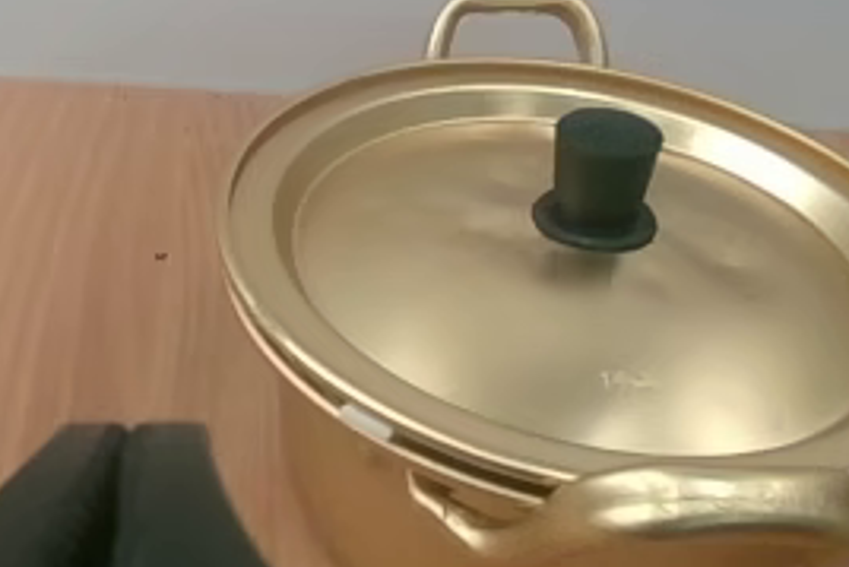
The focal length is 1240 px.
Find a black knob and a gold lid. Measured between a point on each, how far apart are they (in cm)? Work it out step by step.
Black knob: at (606, 147), depth ≈ 26.7 cm
Gold lid: at (796, 327), depth ≈ 26.2 cm
Difference across the image ≈ 5.5 cm
Depth difference = 26.7 - 26.2 = 0.5 cm
Total distance = sqrt(difference across the image^2 + depth difference^2) = sqrt(5.5^2 + 0.5^2) = 5.5 cm
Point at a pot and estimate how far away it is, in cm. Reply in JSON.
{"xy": [606, 343], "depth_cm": 25.3}
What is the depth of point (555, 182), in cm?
28.0
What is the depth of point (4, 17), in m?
0.481
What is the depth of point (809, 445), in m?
0.231
